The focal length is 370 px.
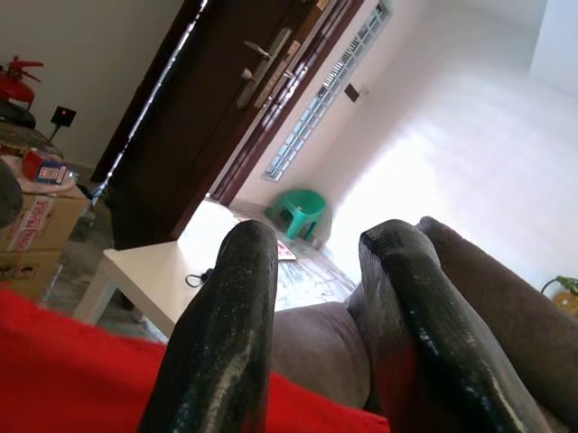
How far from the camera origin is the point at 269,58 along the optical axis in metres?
1.17

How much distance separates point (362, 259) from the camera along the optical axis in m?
0.10

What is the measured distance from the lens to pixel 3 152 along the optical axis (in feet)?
3.12

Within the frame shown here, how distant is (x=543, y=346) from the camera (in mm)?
914

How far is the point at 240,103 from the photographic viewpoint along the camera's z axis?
1.22 meters

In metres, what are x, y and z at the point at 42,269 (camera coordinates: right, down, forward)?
(-0.727, 0.159, 1.063)

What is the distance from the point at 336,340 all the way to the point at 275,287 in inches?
34.72

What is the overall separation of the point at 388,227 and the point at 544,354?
3.535 ft

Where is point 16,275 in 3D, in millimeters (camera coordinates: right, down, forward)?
(-763, 169, 1009)

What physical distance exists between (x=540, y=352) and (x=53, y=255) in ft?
4.45

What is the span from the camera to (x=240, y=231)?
0.09 metres

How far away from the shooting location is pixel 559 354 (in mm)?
898

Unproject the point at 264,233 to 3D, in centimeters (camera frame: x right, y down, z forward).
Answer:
(-0.7, 0.5, 9.5)

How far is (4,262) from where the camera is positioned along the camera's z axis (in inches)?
37.80

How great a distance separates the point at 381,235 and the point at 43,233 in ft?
3.75

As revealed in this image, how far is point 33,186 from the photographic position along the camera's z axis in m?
0.92
